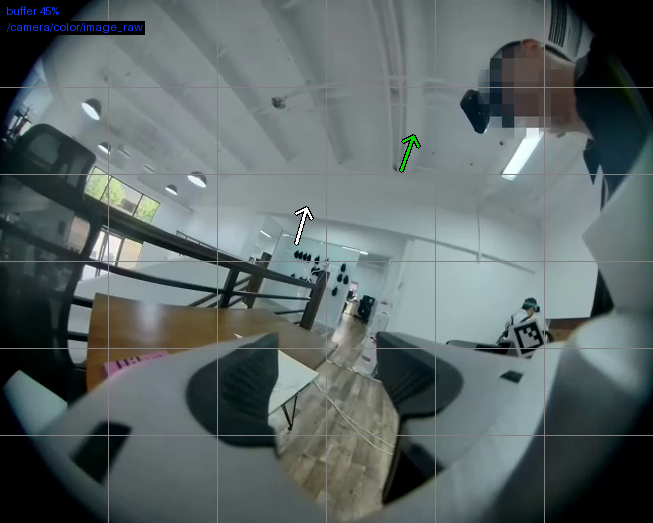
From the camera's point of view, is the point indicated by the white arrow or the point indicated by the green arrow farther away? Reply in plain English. Measured from the camera, the farther of the point indicated by the green arrow and the point indicated by the white arrow is the point indicated by the white arrow.
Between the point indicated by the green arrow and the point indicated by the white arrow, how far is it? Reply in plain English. The point indicated by the white arrow and the point indicated by the green arrow are 2.16 meters apart.
